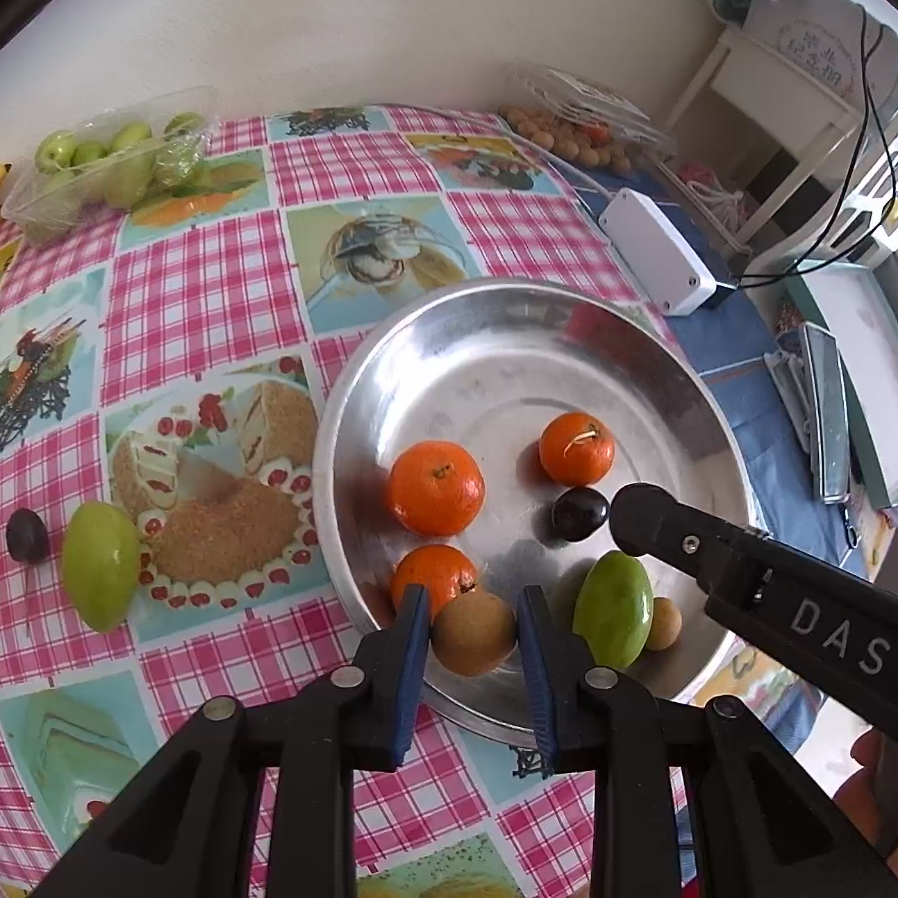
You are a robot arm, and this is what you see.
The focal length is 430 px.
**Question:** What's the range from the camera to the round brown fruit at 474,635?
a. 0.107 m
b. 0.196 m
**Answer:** a

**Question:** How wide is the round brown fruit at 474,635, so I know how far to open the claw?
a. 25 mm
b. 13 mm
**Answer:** a

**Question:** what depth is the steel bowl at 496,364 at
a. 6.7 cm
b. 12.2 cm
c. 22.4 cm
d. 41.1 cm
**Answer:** c

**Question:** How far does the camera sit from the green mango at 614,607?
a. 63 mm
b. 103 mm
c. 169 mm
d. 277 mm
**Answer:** c

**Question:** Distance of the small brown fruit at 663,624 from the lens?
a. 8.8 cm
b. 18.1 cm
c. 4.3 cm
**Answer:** b

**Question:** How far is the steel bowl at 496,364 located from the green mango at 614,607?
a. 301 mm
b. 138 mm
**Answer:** b

